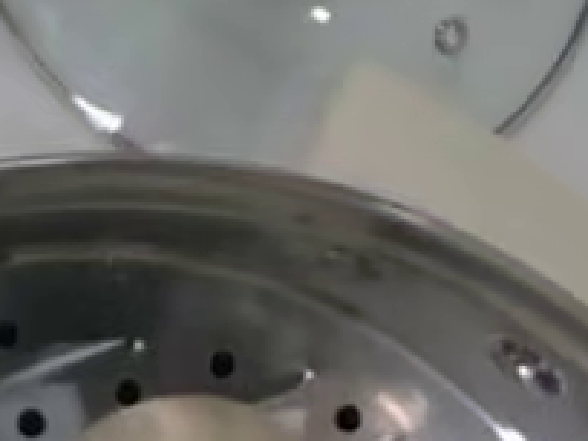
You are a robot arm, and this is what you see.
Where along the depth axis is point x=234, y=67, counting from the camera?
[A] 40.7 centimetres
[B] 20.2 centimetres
[A] 40.7 centimetres
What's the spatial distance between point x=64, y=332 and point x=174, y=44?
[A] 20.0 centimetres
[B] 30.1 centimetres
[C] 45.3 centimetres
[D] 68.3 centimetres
[A] 20.0 centimetres
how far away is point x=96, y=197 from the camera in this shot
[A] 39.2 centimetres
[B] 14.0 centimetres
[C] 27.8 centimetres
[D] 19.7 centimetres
[D] 19.7 centimetres
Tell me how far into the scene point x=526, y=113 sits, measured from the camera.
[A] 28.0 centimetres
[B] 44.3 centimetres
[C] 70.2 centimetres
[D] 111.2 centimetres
[B] 44.3 centimetres
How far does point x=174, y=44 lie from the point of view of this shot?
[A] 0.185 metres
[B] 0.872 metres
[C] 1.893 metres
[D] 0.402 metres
[D] 0.402 metres
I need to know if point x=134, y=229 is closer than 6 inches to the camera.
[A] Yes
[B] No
[B] No
